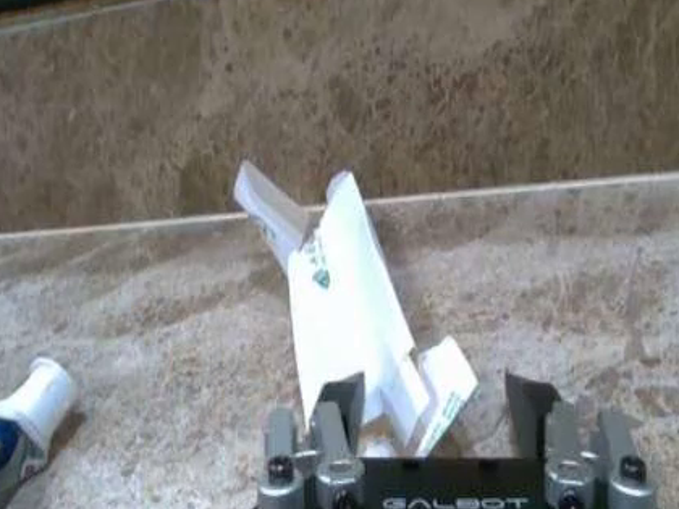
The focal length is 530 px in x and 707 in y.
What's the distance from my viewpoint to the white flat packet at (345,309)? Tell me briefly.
26.9 cm or so.
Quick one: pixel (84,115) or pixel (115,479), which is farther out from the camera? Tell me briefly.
Pixel (84,115) lies farther out.
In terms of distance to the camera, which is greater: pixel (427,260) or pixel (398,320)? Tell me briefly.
Farther: pixel (427,260)
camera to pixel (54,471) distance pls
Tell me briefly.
27.5 cm.
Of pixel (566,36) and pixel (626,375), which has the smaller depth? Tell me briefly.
It looks like pixel (626,375) is nearer.
